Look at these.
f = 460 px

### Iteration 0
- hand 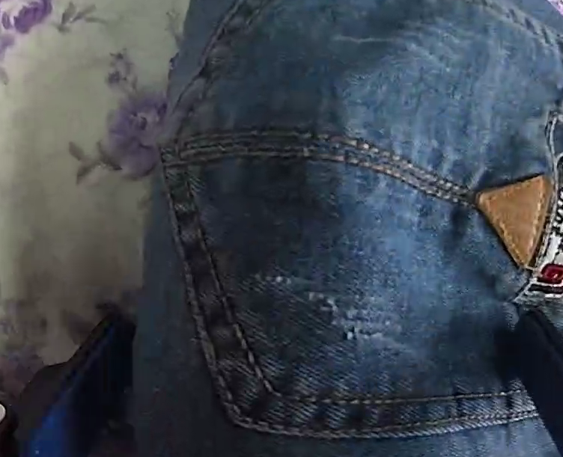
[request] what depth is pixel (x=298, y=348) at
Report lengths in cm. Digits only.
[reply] 7.6

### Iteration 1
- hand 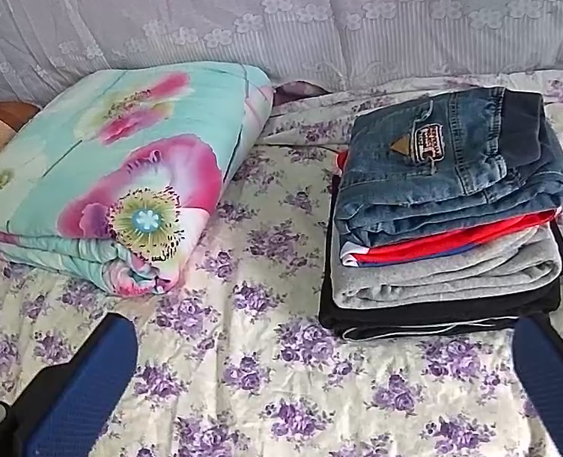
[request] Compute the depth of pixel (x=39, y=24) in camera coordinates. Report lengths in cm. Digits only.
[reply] 77.7
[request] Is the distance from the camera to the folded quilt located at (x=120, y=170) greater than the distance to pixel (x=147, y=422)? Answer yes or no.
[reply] Yes.
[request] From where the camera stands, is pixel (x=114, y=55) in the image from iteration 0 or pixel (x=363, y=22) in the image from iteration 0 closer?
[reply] pixel (x=363, y=22) in the image from iteration 0
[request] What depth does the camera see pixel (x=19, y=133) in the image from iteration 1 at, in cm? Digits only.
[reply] 73.2
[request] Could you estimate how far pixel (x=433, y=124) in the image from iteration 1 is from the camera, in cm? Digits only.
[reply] 44.2
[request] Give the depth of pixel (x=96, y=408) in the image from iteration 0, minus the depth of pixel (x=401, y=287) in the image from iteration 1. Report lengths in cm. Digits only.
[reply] -37.2
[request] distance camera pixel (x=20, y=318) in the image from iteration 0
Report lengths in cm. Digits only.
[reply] 10.1
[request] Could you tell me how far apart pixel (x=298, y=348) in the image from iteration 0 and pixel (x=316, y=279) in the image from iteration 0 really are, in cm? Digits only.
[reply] 1.2
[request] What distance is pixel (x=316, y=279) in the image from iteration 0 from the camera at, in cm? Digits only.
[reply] 7.8
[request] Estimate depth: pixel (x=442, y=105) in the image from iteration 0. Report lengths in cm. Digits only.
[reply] 9.2
